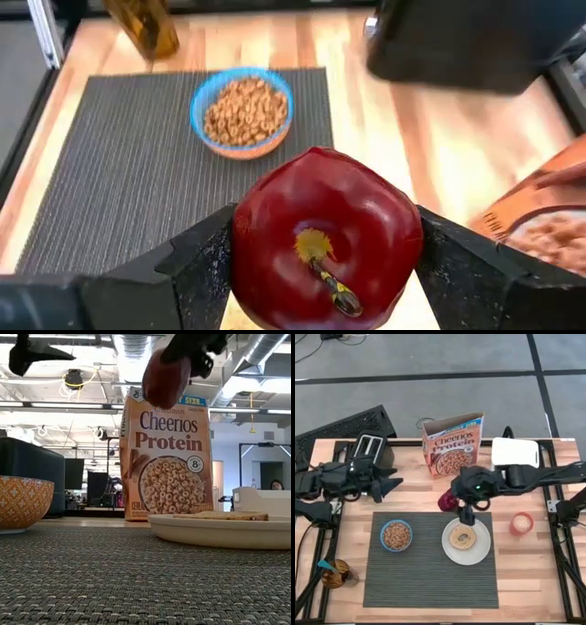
Q1. left or right to line up w/ the cereal box at (542, 215)?
a: left
b: right
A1. b

Q2. Is the cereal box at (542, 215) beyond where the jaws end up after a 30 cm advance along their pointing direction?
a: Yes
b: No
A2. b

